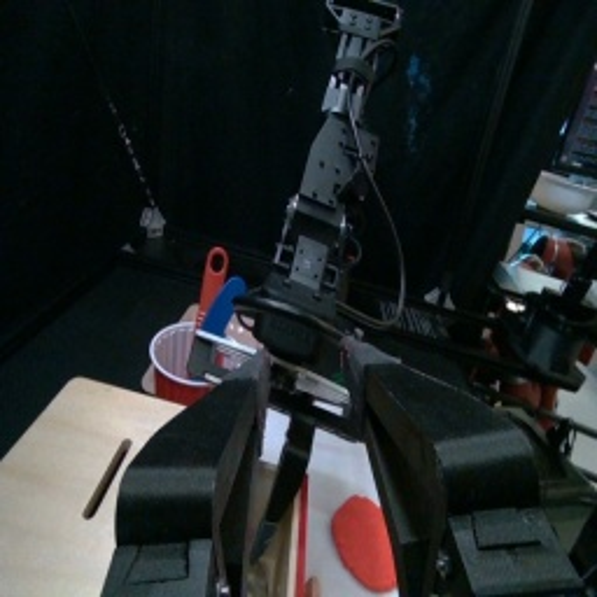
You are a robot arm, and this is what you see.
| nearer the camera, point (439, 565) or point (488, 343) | Point (439, 565). |
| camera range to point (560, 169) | 98.1 cm. |
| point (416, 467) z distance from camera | 8.4 cm. |
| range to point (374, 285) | 87.3 cm. |
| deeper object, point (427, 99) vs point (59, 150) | Point (427, 99). |
